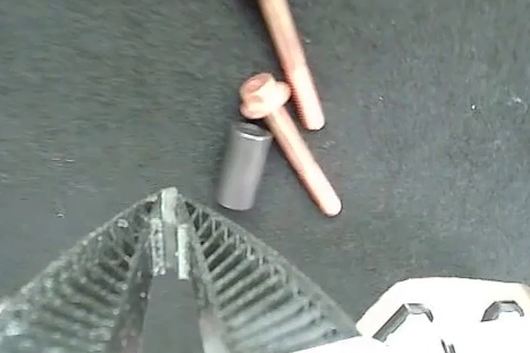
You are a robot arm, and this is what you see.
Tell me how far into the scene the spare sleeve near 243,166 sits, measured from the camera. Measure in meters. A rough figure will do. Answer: 0.21 m.
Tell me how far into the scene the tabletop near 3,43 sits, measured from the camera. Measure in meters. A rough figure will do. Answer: 0.19 m.
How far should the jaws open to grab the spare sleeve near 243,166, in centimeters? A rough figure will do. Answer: 2 cm.
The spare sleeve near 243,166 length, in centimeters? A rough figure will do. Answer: 4 cm.
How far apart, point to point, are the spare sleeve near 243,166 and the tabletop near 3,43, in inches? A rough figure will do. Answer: 4 in.
